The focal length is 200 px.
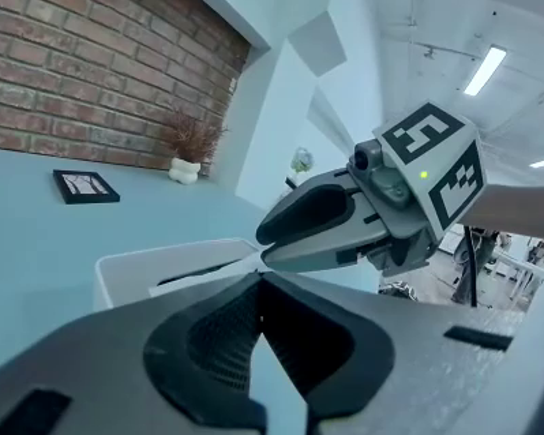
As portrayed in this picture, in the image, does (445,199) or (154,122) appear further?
(154,122)

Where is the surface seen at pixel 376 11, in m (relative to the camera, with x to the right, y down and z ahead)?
(1.358, -2.383, 1.571)

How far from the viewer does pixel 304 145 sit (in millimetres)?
1801

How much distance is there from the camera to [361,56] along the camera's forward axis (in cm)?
167.0

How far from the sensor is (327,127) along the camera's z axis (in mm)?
2050

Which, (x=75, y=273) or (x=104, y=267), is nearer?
(x=104, y=267)

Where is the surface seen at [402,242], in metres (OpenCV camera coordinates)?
(0.102, 0.022, 0.152)

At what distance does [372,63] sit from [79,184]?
10.139ft

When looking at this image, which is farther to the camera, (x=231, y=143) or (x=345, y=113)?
(x=345, y=113)

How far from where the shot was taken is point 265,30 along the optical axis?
0.646 m

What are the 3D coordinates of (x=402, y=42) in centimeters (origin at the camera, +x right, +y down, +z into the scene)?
(187.9, -226.2, 192.6)

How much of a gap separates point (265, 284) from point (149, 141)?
2.473 ft

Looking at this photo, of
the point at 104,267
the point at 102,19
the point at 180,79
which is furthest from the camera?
the point at 180,79

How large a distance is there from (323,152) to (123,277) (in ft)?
7.747

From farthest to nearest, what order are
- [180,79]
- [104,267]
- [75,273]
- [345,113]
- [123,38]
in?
[345,113], [180,79], [123,38], [75,273], [104,267]

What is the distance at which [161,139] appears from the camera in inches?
26.61

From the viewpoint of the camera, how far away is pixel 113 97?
462 mm

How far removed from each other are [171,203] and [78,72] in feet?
1.567

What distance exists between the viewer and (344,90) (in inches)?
62.45

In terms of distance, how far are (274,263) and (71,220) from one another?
1.097ft

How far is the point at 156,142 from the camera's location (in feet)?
2.176

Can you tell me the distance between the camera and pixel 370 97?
241.4 centimetres

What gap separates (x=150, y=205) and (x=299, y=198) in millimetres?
384
